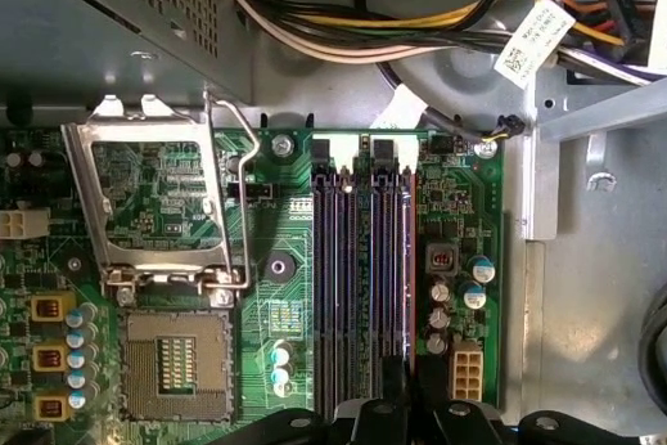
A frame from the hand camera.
- What's the camera's distance to the open processor socket? (in cm) Number only.
= 18.6
- How wide does the open processor socket measure? (in cm) Number only.
= 4.0
- Please give distance of the green motherboard at pixel (152, 241) from the open processor socket at pixel (170, 362). (in cm) Number only.
= 4.5
